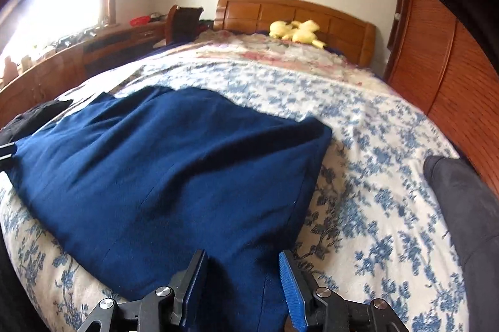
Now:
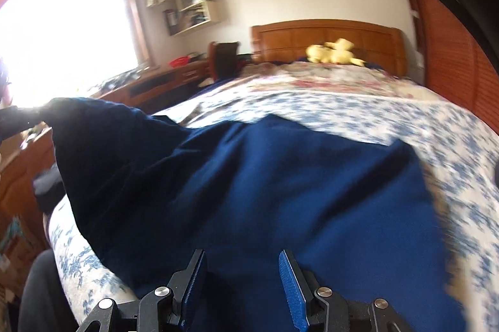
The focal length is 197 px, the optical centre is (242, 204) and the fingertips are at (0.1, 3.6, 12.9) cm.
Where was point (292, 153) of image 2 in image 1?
[183, 122]
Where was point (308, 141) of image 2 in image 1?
[206, 110]
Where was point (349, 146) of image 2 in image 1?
[249, 115]
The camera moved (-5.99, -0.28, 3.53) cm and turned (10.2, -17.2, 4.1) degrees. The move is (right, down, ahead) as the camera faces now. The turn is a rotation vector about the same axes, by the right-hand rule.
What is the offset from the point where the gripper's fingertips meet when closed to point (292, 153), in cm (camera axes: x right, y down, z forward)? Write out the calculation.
In image 1: (183, 122)
Lens distortion: too large to triangulate
Estimated depth ≈ 18.8 cm
Right of the camera ≈ 5.0 cm
Down from the camera ≈ -5.1 cm
Offset = (right, down, depth) - fingertips = (5.0, -5.1, 18.8) - (0.1, 3.6, 12.9) = (4.9, -8.7, 5.9) cm
Between the fingers? no
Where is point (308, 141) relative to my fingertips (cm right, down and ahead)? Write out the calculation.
In image 1: (206, 110)
Lens distortion: too large to triangulate
Estimated depth ≈ 19.3 cm
Right of the camera ≈ 7.0 cm
Down from the camera ≈ -6.6 cm
Offset = (right, down, depth) - fingertips = (7.0, -6.6, 19.3) - (0.1, 3.6, 12.9) = (6.9, -10.2, 6.4) cm
Between the fingers? no
